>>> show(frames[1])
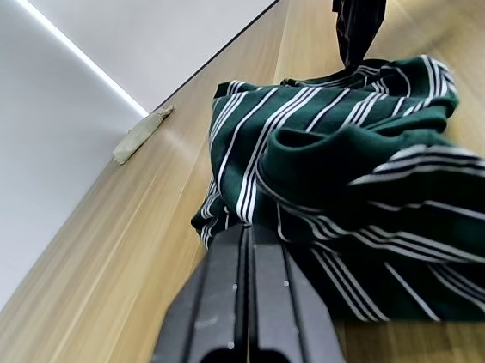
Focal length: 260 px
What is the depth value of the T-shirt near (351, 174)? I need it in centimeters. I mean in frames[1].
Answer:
7.1
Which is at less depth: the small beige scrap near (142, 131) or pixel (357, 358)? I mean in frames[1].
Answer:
pixel (357, 358)
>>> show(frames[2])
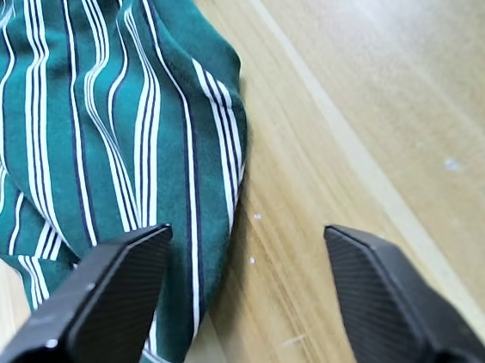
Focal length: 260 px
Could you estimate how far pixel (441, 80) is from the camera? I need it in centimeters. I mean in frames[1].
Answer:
16.2
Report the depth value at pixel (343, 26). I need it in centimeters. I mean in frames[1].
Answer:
23.5
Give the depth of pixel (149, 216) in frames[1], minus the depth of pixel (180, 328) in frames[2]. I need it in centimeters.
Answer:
27.2
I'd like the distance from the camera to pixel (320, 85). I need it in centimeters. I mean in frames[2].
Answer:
10.6
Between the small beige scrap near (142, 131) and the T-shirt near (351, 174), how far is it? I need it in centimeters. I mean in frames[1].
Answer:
75.3
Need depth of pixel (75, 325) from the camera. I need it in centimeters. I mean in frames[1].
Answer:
29.7
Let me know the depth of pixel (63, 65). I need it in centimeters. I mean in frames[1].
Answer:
85.2
